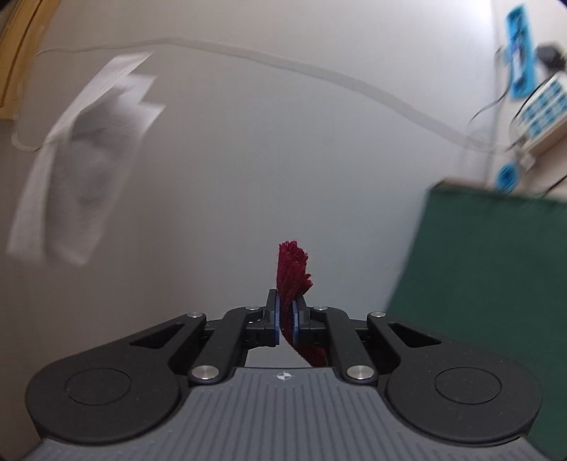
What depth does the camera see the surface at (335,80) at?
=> ~49.3 centimetres
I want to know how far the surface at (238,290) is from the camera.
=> ~58.5 centimetres
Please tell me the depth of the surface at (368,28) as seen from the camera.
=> ~46.1 centimetres
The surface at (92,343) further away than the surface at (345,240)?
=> Yes
